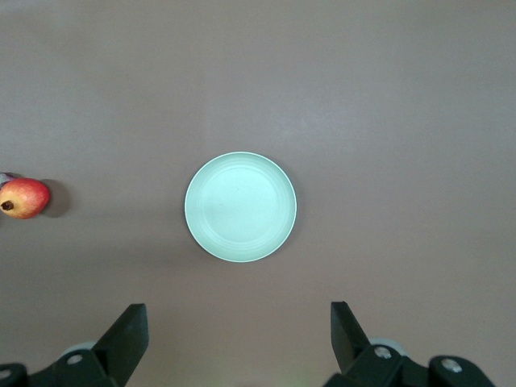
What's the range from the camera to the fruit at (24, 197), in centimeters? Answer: ~58.2 cm.
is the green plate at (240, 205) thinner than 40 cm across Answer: Yes.
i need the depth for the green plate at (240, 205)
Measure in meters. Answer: ~0.648 m.
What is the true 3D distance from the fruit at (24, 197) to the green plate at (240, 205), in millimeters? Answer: ~409 mm.
